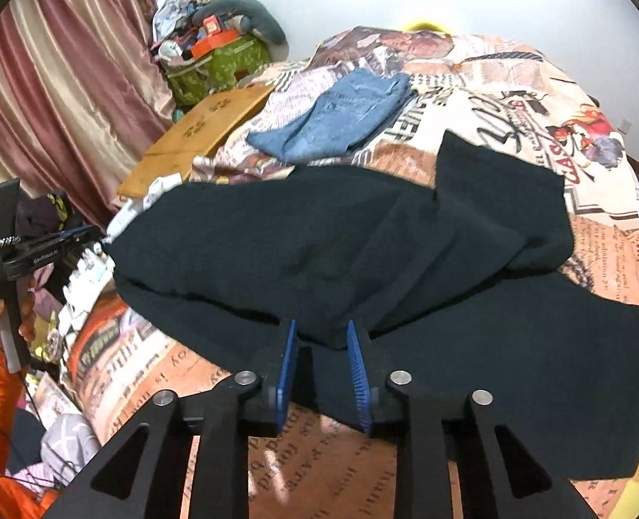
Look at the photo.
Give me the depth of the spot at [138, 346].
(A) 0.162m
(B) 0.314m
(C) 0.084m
A
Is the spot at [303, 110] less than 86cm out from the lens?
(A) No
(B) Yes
B
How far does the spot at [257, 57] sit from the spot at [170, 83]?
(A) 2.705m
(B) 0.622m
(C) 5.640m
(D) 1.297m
B
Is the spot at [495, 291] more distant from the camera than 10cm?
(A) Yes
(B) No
A
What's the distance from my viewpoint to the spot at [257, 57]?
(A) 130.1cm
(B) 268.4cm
A
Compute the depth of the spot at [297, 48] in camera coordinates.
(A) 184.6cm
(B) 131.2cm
B
